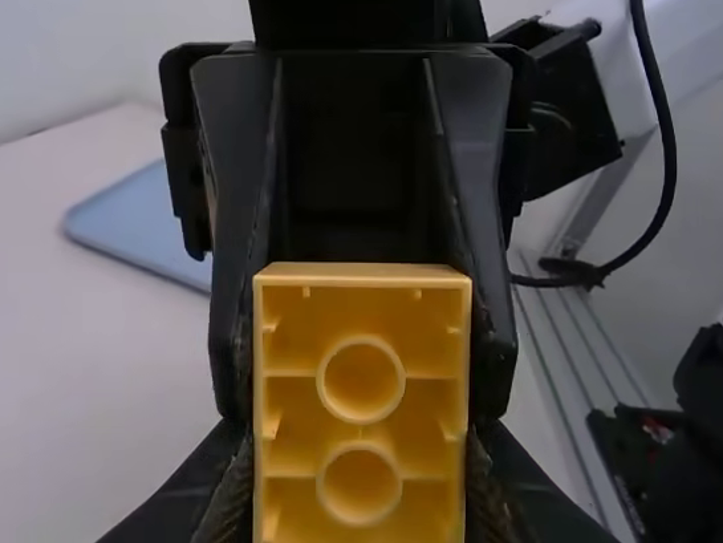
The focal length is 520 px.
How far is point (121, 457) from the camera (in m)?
0.321
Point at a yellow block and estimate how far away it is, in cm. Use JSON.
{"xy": [361, 345], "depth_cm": 7.8}
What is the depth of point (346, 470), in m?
0.078
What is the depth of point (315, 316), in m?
0.076
